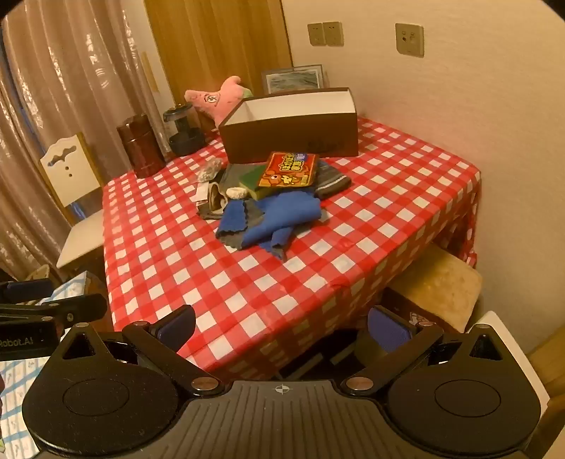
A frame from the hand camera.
Depth reading at pixel [394, 96] (cm)? -> 62.2 cm
Find which of pixel [236, 295] and pixel [66, 260] lies farther from the camera. -> Pixel [66, 260]
What depth does the camera see pixel [225, 86] at (cm)? -> 79.2 cm
Relative to the camera, is pixel [234, 124] nearer than pixel [343, 234]? True or false? -> False
I'd like the distance from the camera to pixel [452, 185]. Answer in cm. -> 47.0 cm
